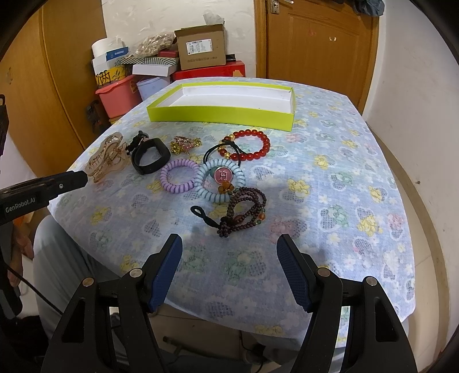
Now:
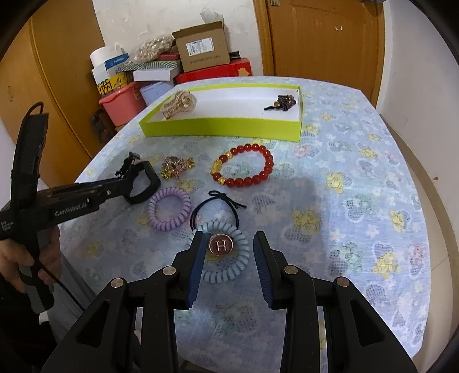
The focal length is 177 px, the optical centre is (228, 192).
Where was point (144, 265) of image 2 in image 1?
[157, 223]
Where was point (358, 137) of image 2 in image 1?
[341, 131]
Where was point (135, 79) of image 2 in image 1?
[134, 72]
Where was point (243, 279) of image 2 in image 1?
[251, 229]
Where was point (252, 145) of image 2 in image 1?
[251, 130]
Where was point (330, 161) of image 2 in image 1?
[316, 147]
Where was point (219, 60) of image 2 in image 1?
[216, 61]
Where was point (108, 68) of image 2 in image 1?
[108, 59]
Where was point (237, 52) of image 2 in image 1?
[233, 55]
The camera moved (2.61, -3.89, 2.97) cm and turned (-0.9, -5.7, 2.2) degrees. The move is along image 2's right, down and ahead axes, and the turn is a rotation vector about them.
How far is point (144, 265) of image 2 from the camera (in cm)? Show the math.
Match in image 1: (157, 223)
Lens distortion: too large to triangulate
Estimated depth ≈ 14.6 cm
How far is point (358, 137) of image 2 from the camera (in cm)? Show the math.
Match in image 1: (341, 131)
Lens distortion: too large to triangulate
Estimated depth ≈ 20.9 cm
